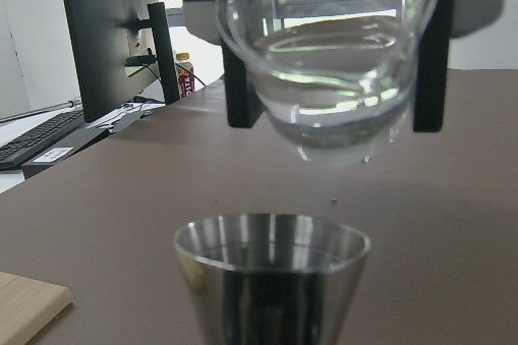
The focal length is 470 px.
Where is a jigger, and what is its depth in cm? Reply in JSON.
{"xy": [271, 277], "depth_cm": 9.6}
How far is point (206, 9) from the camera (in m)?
0.137
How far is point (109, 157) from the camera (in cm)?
82.4
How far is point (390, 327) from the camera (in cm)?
37.5
